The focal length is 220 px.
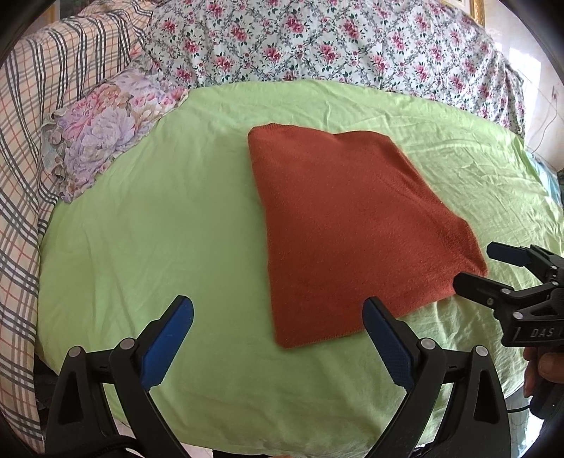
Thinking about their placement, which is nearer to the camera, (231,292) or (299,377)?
(299,377)

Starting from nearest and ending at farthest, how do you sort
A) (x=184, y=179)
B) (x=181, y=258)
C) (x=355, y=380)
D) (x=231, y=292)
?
(x=355, y=380), (x=231, y=292), (x=181, y=258), (x=184, y=179)

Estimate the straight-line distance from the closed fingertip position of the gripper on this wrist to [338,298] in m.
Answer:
0.069

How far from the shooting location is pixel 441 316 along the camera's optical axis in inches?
6.86

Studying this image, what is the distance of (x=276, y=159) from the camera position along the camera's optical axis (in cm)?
27.1

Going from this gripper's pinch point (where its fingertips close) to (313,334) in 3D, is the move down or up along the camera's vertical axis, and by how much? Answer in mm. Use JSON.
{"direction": "down", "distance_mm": 46}

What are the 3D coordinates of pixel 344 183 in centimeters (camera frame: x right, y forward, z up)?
(8.0, 24.5, 6.3)

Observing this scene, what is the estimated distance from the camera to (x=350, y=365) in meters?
0.154

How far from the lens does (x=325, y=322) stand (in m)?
0.166

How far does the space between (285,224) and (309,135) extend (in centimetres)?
19.3

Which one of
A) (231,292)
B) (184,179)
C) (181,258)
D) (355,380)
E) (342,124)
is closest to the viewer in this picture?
(355,380)

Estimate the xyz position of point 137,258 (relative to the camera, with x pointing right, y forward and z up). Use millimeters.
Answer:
(-179, 237, -28)

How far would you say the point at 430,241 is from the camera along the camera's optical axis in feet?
0.647

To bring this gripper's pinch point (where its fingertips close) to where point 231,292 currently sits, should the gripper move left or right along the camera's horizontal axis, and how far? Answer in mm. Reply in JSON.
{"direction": "left", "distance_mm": 45}

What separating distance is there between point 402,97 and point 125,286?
29.04 inches

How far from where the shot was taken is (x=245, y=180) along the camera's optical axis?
0.311m

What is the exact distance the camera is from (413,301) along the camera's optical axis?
16.5cm

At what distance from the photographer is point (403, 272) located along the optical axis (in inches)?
7.04

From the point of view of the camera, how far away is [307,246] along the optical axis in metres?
0.197

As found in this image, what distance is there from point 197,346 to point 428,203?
0.303 m

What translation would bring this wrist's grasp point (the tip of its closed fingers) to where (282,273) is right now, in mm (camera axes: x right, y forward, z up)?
(5, 57, 2)

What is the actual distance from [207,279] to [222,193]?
0.134 metres

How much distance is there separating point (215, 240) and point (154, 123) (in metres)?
0.450

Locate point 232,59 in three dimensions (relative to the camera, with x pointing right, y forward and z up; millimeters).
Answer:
(-124, 449, 492)

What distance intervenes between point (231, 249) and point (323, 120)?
13.60 inches

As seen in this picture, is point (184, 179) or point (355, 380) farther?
point (184, 179)

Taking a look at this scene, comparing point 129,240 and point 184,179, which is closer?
point 129,240
